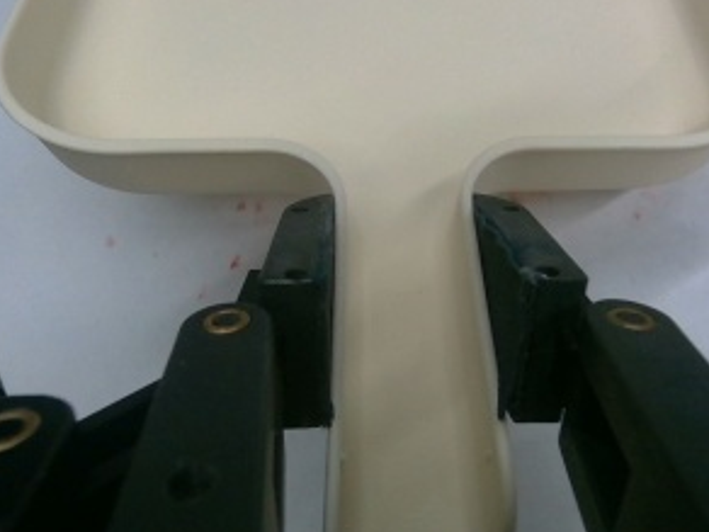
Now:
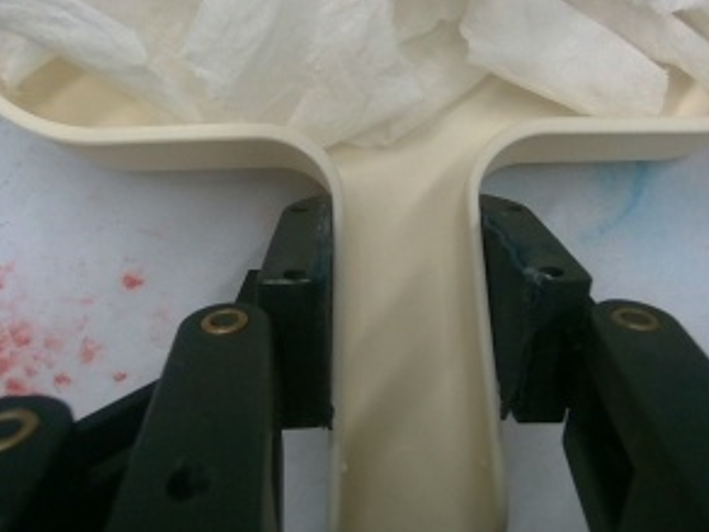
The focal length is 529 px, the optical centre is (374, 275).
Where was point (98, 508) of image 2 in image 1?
on the gripper
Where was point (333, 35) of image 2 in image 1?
out of view
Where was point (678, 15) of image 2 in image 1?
out of view
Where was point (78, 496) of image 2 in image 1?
on the gripper
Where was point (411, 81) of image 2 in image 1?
out of view
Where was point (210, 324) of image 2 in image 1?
on the gripper
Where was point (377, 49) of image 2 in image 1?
out of view
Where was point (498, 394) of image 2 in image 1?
on the gripper
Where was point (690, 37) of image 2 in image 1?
out of view
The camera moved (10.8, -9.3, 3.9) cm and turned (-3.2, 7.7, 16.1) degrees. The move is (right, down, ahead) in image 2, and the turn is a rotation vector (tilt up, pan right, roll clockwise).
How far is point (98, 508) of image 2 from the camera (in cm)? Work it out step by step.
Same point in image 1: it moves with the camera, so can't triangulate
Estimated depth: about 6.0 cm
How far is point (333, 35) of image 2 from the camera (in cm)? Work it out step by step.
Same point in image 1: out of view, so can't triangulate
Estimated depth: about 9.4 cm
